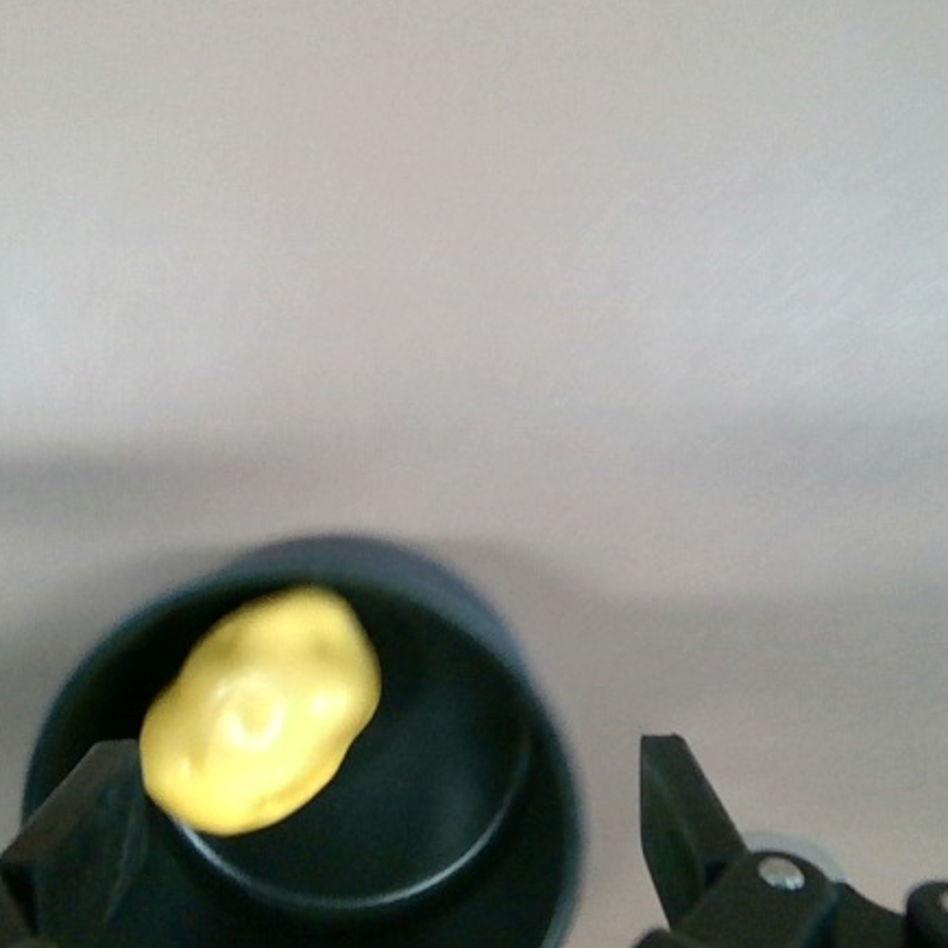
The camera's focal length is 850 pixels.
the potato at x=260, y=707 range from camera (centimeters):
26.8
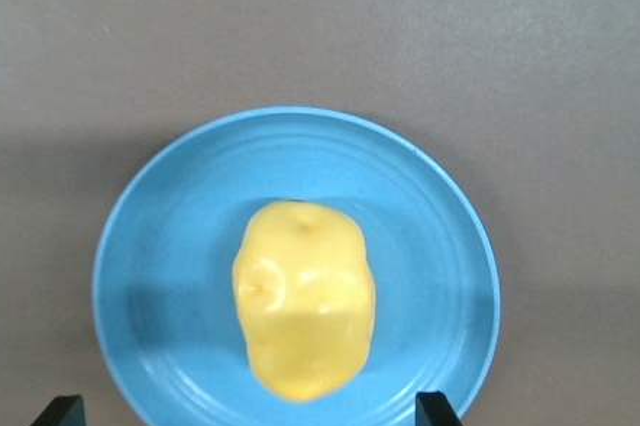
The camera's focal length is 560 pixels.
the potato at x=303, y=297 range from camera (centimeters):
23.6
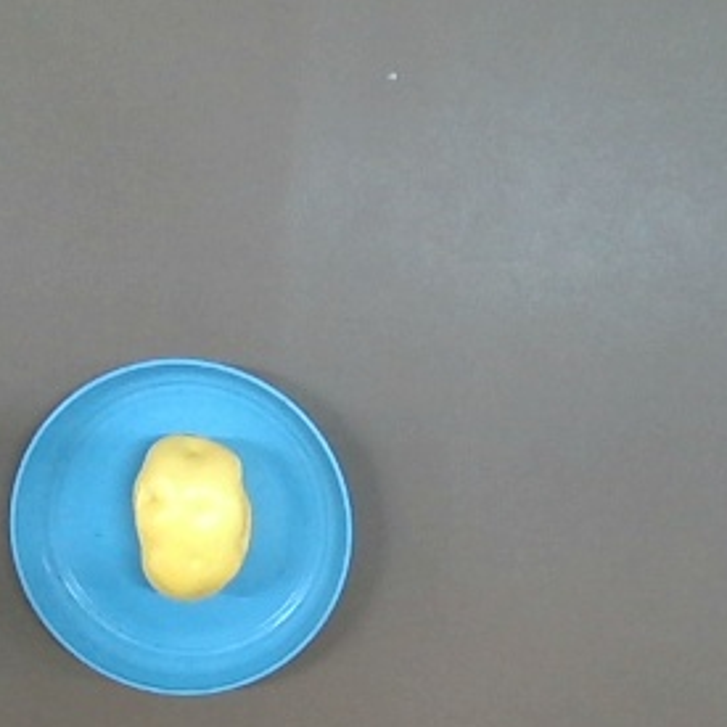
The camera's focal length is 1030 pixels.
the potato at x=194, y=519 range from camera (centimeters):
55.4
